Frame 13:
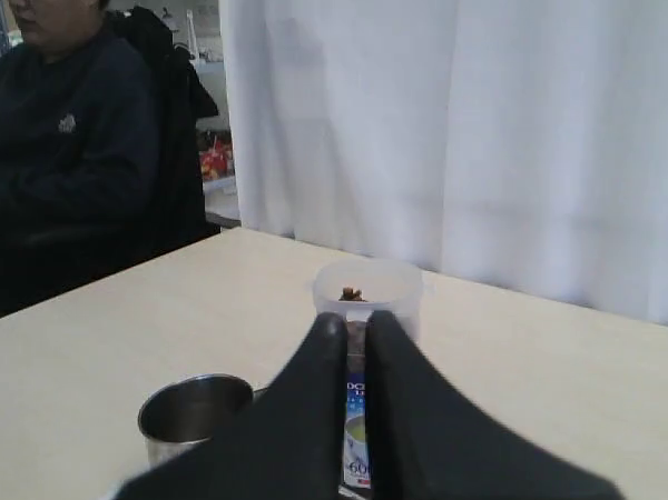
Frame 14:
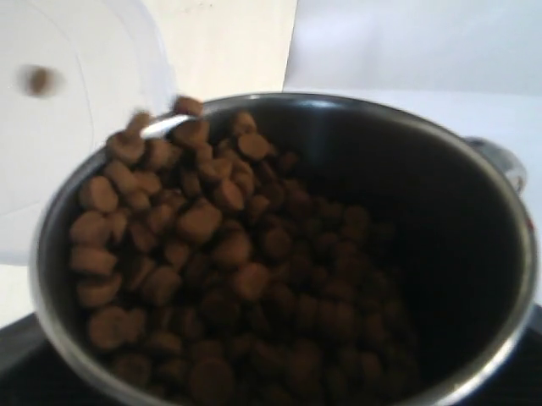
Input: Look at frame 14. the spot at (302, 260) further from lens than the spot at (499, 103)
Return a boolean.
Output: false
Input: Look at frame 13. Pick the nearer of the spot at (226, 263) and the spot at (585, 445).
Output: spot at (585, 445)
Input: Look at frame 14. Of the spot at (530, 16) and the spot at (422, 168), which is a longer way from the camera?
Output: spot at (530, 16)
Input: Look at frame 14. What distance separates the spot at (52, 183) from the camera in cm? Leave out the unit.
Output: 30
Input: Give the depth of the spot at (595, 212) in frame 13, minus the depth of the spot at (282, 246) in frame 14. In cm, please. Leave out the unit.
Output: 58
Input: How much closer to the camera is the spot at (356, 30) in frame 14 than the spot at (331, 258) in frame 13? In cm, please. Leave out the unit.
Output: 39
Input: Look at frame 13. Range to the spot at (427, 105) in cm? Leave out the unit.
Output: 78
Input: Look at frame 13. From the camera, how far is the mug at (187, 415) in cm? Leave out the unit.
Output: 46
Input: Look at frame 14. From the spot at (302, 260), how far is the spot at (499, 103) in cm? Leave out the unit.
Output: 43
